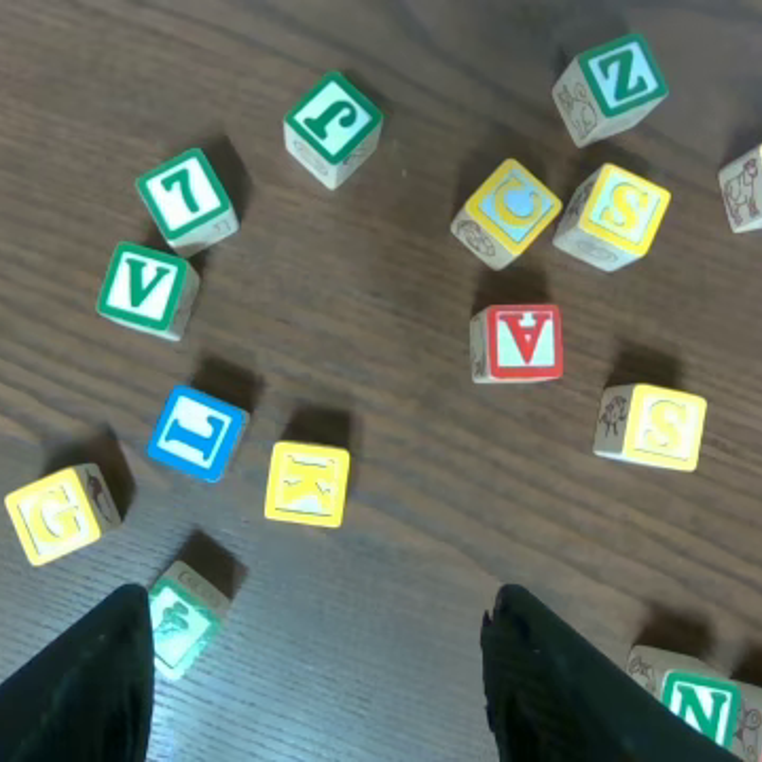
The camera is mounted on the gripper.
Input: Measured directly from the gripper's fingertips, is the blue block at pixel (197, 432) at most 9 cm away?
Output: no
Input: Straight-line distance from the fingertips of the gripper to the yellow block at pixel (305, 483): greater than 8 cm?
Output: yes
